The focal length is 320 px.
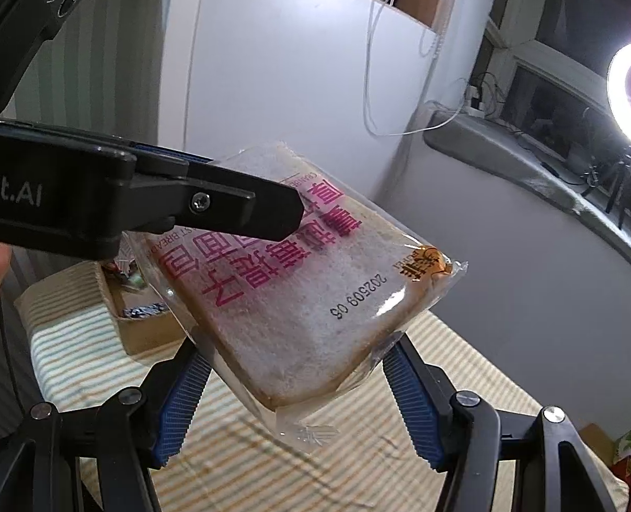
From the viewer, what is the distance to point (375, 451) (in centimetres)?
26.5

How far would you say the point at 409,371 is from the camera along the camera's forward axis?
91 mm

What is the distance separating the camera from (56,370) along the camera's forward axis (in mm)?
226

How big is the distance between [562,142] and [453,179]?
84.7 cm

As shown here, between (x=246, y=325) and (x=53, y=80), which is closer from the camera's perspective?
(x=246, y=325)

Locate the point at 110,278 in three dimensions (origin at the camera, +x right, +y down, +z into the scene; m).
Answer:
(-0.242, 0.028, 0.327)

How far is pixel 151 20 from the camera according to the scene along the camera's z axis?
270 mm

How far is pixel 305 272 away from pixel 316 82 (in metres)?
0.470

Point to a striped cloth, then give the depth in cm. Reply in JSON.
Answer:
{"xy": [319, 493], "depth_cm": 22.1}

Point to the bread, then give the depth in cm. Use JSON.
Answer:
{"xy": [293, 286], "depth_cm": 10.2}

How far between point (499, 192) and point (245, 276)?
0.762 m

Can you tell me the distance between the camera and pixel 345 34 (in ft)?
1.457

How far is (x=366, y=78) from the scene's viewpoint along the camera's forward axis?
0.552 meters

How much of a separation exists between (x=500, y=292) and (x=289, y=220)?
0.828 m

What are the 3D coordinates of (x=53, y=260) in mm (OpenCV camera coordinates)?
(-465, 12, 435)

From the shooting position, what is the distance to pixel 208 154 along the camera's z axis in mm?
421

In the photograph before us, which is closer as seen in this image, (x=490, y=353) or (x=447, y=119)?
(x=447, y=119)

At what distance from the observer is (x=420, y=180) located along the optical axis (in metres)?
0.827

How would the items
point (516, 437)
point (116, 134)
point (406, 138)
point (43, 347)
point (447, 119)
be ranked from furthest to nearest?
point (406, 138) → point (447, 119) → point (116, 134) → point (43, 347) → point (516, 437)
